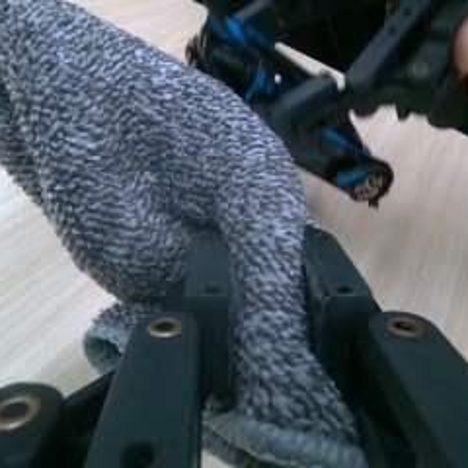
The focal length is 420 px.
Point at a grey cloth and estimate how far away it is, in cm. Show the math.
Pixel: (143, 158)
Endpoints: (84, 268), (289, 160)
Apparent span = √((289 - 84)² + (268 - 160)²) = 232 px
True span ≈ 6.0 cm
Distance from the camera = focal length × true span / apparent span = 420 × 6.0 / 232 = 10.9 cm
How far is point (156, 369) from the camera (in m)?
0.06
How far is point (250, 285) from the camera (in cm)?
8.8
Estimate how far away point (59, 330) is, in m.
0.21
